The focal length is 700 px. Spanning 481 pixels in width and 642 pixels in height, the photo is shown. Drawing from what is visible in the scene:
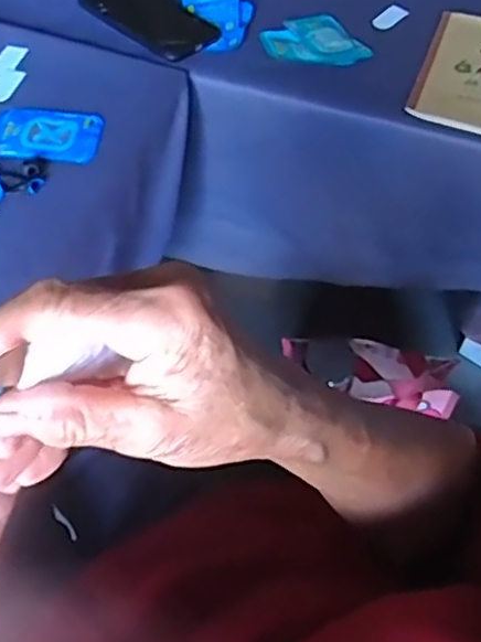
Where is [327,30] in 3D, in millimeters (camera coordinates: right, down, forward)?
(95, -319, 738)

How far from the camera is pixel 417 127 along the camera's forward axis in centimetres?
67.0

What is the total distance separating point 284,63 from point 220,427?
56.0cm

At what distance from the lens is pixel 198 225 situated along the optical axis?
861 mm

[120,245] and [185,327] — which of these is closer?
[185,327]

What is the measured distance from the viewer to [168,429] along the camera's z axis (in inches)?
9.60

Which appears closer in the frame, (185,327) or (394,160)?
(185,327)

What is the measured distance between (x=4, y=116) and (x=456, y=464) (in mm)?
504

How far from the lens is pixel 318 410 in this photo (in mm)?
287

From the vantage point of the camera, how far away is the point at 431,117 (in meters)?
0.659

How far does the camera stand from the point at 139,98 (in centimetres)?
65.5

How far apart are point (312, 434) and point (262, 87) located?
0.505 meters

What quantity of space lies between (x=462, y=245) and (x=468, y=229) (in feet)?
0.115

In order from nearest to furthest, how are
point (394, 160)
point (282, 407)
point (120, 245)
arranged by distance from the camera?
point (282, 407), point (120, 245), point (394, 160)

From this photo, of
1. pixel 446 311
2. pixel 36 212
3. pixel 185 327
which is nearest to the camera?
pixel 185 327

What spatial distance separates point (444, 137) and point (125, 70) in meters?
0.322

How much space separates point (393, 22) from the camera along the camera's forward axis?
0.756 m

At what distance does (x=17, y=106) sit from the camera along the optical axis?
0.649 metres

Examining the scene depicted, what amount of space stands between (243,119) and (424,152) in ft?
0.628

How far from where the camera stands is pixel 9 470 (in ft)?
0.842

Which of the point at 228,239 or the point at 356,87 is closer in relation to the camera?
the point at 356,87

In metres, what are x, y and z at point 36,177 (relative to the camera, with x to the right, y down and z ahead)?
(-0.170, -0.122, 0.585)

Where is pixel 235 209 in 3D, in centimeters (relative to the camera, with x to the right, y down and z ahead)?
(-0.5, -13.8, 84.0)
